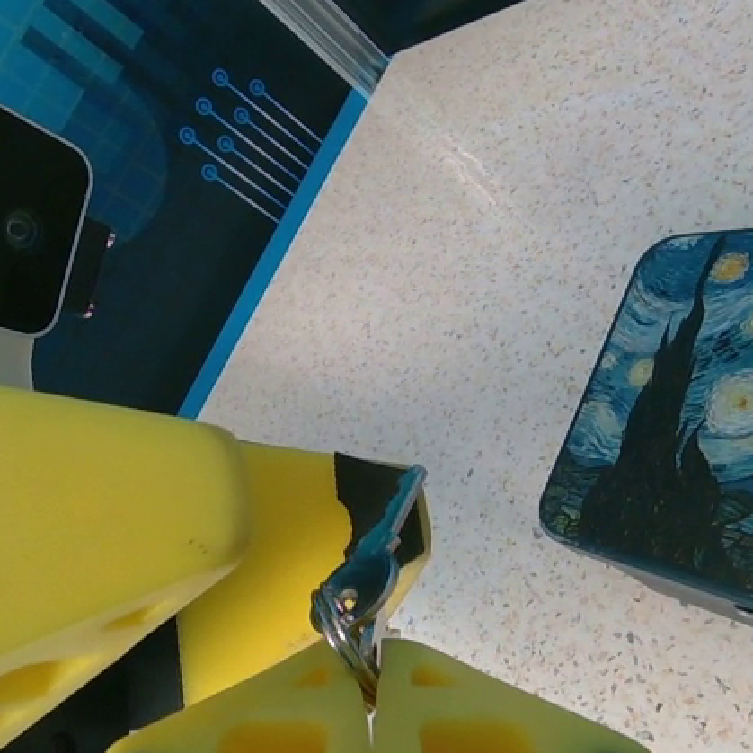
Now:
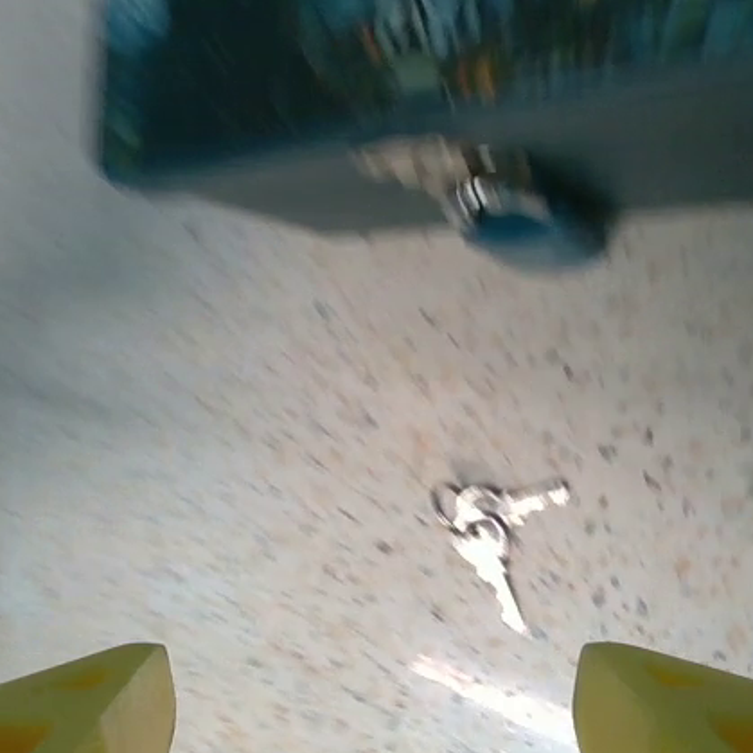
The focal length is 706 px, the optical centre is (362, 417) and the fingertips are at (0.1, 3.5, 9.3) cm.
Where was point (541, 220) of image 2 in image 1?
out of view
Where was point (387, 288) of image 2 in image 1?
[689, 643]
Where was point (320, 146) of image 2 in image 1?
[717, 593]
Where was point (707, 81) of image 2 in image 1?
out of view
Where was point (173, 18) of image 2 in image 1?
[622, 455]
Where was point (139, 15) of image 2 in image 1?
[597, 441]
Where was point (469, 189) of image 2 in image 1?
out of view
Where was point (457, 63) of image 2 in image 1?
out of view
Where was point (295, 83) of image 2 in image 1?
[711, 549]
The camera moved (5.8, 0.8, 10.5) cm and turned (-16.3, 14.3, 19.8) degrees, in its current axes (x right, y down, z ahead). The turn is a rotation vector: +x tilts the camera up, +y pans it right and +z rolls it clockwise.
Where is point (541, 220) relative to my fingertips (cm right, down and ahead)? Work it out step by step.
Same point in image 1: out of view, so can't triangulate
Depth ≈ 14.5 cm
Right of the camera = (x − centre x) × depth ÷ focal length = (541 − 362) × 14.5 ÷ 706 = 3.7 cm
Down from the camera = (y − centre y) × depth ÷ focal length = (220 − 417) × 14.5 ÷ 706 = -4.0 cm
From the fingertips = (right, down, depth) − fingertips = (3.7, -4.0, 14.5) − (0.1, 3.5, 9.3) = (3.6, -7.5, 5.2) cm
Is that point where the fingertips would close? no
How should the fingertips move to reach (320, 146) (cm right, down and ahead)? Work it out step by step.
Same point in image 1: (717, 593)
Lens distortion: small
Corrected for the turn = (717, 593) rotated by (16.3, -14.3, -19.8) degrees = (519, 296)
Parallax in x = 519 − 320 = 199 px
Pixels from centre = 519 − 362 = 157 px
Depth = (focal length × move right − pixels from centre × move ahead) ÷ parallax = (706 × 5.8 − 157 × 10.5) ÷ 199 = (4094.8 − 1648.5) ÷ 199 = 2446.3 ÷ 199 = 12.3 cm
Right of the camera = (x − centre x) × depth ÷ focal length = (320 − 362) × 12.3 ÷ 706 = -0.7 cm
Down from the camera = (y − centre y) × depth ÷ focal length = (146 − 417) × 12.3 ÷ 706 = -4.7 cm
From the fingertips = (right, down, depth) − fingertips = (-0.7, -4.7, 12.3) − (0.1, 3.5, 9.3) = (-0.8, -8.2, 3.0) cm
Is that point where the fingertips would close? no
